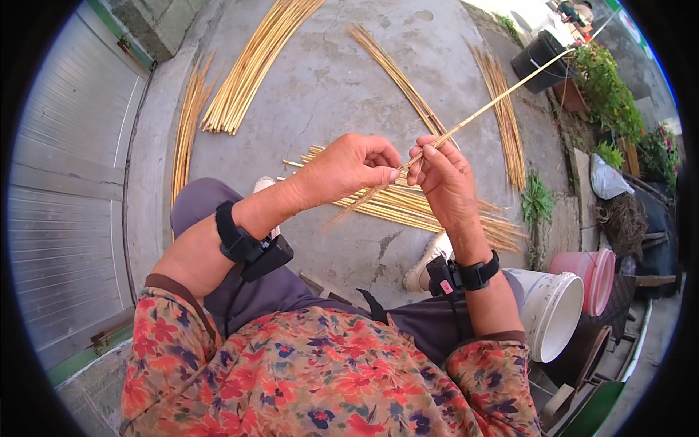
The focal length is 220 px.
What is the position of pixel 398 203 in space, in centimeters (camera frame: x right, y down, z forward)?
(15.8, -4.4, 72.5)

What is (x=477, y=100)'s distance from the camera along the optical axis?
817 millimetres

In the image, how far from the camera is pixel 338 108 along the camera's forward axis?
2.320 ft

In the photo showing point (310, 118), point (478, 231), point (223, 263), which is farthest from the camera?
point (310, 118)

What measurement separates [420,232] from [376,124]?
397 millimetres

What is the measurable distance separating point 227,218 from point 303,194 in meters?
0.085

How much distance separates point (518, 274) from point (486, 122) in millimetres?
641

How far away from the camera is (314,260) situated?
0.687 m

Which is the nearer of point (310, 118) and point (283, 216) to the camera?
point (283, 216)

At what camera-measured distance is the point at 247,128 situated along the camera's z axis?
0.668 m

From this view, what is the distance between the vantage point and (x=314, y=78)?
69.6cm

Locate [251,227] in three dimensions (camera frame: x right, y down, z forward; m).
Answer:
(-0.100, 0.011, 0.211)

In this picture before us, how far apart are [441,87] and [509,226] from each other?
2.165 feet

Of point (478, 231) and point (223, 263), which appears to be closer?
point (223, 263)

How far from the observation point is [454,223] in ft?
0.851

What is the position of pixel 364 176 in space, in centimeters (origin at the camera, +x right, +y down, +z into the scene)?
(1.5, -4.1, 22.6)

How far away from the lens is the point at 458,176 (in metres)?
0.239

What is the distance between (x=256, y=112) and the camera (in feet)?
2.223

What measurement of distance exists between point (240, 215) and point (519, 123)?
125.8 centimetres

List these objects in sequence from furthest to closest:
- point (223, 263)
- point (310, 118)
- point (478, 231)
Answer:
point (310, 118), point (478, 231), point (223, 263)

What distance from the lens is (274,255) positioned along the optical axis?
0.251 meters

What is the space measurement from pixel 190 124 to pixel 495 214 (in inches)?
48.23
